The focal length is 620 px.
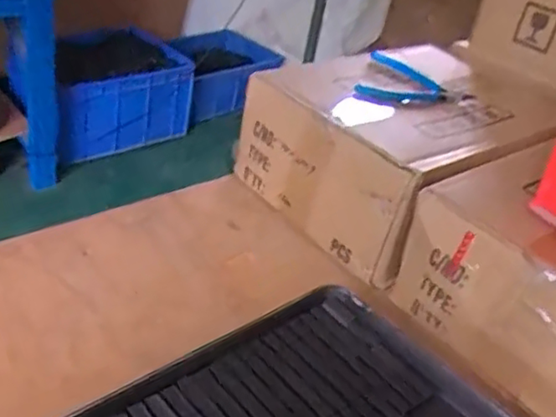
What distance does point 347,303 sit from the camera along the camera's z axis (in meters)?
0.58

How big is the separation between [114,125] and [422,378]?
70.24 inches

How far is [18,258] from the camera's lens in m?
0.59

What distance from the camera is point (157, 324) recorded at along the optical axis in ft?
1.82

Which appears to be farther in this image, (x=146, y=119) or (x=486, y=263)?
(x=146, y=119)

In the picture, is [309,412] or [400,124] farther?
[400,124]

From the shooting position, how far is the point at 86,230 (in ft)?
2.14

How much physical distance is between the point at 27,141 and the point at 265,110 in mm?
1549

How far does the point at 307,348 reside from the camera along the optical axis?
1.767 ft

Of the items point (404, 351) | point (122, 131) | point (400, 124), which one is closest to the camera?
point (404, 351)

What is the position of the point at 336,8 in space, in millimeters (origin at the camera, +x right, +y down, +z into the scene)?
(242, -834, 2617)

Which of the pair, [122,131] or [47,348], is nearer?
[47,348]

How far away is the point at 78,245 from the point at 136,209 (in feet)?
0.29

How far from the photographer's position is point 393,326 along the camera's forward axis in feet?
1.93

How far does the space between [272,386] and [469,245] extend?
207 millimetres

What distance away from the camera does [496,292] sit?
0.54 meters

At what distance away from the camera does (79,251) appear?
619mm

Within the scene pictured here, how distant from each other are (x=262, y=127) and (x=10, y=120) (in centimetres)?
162.2

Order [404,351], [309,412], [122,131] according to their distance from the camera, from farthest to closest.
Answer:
[122,131] > [404,351] > [309,412]

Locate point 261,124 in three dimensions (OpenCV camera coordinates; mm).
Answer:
(-19, -97, 716)

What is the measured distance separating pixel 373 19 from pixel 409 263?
205.8 centimetres

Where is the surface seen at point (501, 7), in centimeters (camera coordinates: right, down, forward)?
(30.2, -27.2, 86.2)

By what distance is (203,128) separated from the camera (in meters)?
2.47
